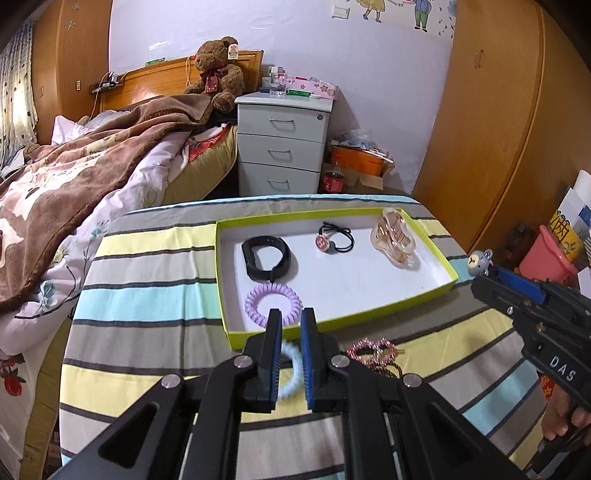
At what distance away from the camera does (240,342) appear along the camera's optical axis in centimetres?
17.8

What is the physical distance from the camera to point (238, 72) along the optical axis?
896 mm

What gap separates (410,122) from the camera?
1159 mm

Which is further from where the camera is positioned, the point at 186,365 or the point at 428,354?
the point at 428,354

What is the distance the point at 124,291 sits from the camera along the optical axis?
8.33 inches

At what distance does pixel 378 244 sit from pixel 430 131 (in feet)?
4.299

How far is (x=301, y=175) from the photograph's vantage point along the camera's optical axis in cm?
103.6

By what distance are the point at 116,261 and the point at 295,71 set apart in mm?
1338

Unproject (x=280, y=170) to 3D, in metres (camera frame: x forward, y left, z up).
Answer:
(1.035, 0.065, 0.314)

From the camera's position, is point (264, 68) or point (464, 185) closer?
point (464, 185)

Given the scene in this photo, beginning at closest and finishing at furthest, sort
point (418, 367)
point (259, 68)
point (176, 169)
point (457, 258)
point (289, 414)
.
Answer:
point (289, 414) < point (418, 367) < point (457, 258) < point (176, 169) < point (259, 68)

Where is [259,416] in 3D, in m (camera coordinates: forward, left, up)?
(0.146, 0.028, -0.138)

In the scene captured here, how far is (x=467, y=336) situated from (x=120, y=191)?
72.9cm

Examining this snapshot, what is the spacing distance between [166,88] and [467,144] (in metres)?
1.763

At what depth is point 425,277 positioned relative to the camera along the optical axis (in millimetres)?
281

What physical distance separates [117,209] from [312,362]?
0.543m

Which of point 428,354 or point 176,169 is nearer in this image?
point 428,354

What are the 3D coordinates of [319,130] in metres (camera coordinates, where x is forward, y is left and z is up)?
(0.883, -0.099, 0.450)

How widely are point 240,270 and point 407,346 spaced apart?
7.84 inches

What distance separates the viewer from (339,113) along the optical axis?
121.8cm

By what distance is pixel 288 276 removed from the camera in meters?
0.257

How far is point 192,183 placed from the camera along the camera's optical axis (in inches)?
30.23

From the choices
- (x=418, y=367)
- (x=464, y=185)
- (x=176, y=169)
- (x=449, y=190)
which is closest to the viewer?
(x=418, y=367)
